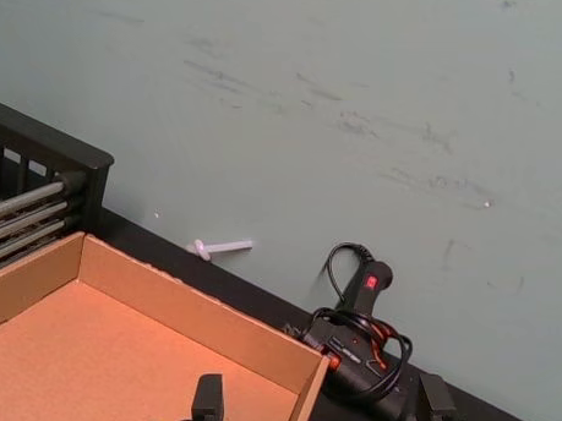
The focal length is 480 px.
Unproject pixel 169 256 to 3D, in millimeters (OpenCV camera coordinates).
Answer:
(-102, 42, 445)

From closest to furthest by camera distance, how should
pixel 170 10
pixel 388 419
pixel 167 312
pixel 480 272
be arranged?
pixel 388 419, pixel 167 312, pixel 480 272, pixel 170 10

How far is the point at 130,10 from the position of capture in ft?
1.404

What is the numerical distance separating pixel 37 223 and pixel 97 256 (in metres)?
0.049

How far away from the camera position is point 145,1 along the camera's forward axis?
421 millimetres

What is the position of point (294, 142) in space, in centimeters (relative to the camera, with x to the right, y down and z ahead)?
(1.2, -5.6, 40.8)

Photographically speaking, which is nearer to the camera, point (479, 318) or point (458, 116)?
point (458, 116)

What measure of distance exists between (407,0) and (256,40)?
12.0 cm

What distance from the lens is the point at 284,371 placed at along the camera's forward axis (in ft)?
1.099

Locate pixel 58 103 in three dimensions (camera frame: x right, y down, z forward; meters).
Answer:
(-0.213, -0.102, 0.479)

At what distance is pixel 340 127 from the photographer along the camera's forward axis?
0.393 m

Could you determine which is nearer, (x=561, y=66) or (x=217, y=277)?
(x=561, y=66)

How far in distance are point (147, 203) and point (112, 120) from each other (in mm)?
83

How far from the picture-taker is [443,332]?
0.408m

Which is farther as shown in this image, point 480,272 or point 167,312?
point 480,272

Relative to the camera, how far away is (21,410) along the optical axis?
0.258 meters

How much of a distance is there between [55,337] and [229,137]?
211 mm

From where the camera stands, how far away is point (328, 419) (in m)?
0.326

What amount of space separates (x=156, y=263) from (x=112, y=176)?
0.357 ft

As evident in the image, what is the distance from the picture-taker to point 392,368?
13.54 inches

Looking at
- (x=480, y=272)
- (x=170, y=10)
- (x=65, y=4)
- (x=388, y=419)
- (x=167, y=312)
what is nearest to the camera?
(x=388, y=419)

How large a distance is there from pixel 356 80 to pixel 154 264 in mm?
231

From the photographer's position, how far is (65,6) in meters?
0.448
